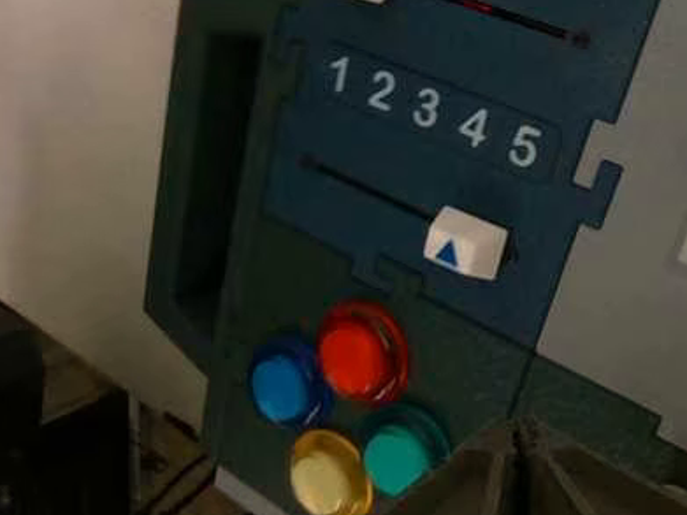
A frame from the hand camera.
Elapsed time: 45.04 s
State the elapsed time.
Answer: 45.04 s
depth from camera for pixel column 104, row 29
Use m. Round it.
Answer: ~0.41 m
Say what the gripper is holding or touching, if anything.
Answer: Nothing that can be seen.
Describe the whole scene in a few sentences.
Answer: A dark panel made of interlocking pieces is seen at a tilt, with a row of numbers from 1 to 5 above a slot with a white sliding knob marked by a blue triangle. Below it is a cluster of four round buttons in red, blue, yellow and green. Pale surfaces lie on either side, and dark gripper fingers show at the bottom edge.
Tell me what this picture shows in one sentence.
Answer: It shows a close view of a dark panel with a numbered slider and four colored round buttons.
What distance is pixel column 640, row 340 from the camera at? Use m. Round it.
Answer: ~0.17 m
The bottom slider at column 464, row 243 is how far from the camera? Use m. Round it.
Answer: ~0.18 m
